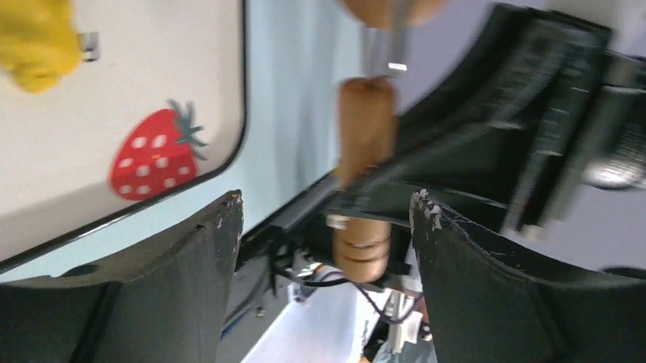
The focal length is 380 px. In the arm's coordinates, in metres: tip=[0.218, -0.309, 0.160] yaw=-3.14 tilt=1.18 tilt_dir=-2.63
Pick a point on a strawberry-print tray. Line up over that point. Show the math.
Strawberry-print tray: pixel (76, 151)
Spot straight below the gripper: (74, 140)
Error right in the image: about 0.000 m
Error up in the image: about -0.007 m
Image right, in the arm's axes = (cos(yaw), sin(yaw)) = (cos(-3.14), sin(-3.14)) = (-1.000, -0.002)
Image up, in the arm's axes = (-sin(yaw), cos(yaw)) = (0.002, -1.000)
Move = error right * image right + error up * image up = 0.000 * (-1.000, -0.002) + (-0.007) * (0.002, -1.000) = (0.000, 0.007) m
New position = tip + move = (0.218, -0.309) + (0.000, 0.007) = (0.218, -0.302) m
Length of the move = sqrt(0.000^2 + 0.007^2) = 0.007 m
Lined up before moving (within 0.02 m)? 0.007 < 0.02, so yes
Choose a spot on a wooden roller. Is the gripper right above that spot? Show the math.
Wooden roller: pixel (366, 116)
Spot straight below the gripper: (74, 140)
Error right in the image: about 0.039 m
Error up in the image: about 0.023 m
Image right, in the arm's axes = (cos(yaw), sin(yaw)) = (cos(-3.14), sin(-3.14)) = (-1.000, -0.002)
Image up, in the arm's axes = (-sin(yaw), cos(yaw)) = (0.002, -1.000)
Move = error right * image right + error up * image up = 0.039 * (-1.000, -0.002) + 0.023 * (0.002, -1.000) = (-0.039, -0.023) m
New position = tip + move = (0.218, -0.309) + (-0.039, -0.023) = (0.179, -0.332) m
Length of the move = sqrt((-0.039)^2 + (-0.023)^2) = 0.045 m
Lined up (within 0.02 m)? 0.045 >= 0.02, so no
